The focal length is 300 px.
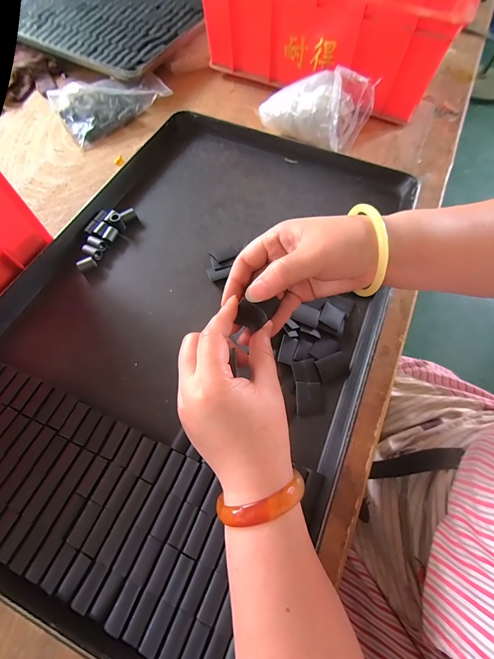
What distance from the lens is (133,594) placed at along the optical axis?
0.740 feet

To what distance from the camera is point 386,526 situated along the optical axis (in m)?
0.328

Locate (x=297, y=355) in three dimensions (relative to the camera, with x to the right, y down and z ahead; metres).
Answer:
(0.054, 0.028, 0.319)

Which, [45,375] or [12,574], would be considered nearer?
[12,574]

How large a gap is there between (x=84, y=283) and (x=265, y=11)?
1.616ft

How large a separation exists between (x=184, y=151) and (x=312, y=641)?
0.566 m

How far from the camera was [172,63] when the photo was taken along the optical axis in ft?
1.786

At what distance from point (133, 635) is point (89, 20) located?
36.52 inches

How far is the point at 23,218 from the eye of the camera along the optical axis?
0.332m

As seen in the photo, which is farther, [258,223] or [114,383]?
[258,223]

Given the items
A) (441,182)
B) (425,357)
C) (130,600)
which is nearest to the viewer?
(130,600)

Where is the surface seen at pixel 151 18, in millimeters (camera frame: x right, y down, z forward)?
(-185, -604, 579)

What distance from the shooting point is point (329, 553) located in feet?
0.883

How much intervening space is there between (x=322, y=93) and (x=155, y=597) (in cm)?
57.6

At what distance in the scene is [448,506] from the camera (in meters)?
0.286

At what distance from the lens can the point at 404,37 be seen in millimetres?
414

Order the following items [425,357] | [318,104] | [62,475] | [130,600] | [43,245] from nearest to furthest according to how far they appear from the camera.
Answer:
[130,600] < [62,475] < [43,245] < [318,104] < [425,357]

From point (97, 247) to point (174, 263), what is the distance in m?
0.098

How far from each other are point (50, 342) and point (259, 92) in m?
0.542

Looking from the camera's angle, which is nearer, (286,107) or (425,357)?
(286,107)

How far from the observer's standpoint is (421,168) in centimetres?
48.1

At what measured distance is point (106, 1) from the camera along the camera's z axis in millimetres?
605

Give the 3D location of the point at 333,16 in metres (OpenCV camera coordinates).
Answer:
(0.124, -0.449, 0.427)
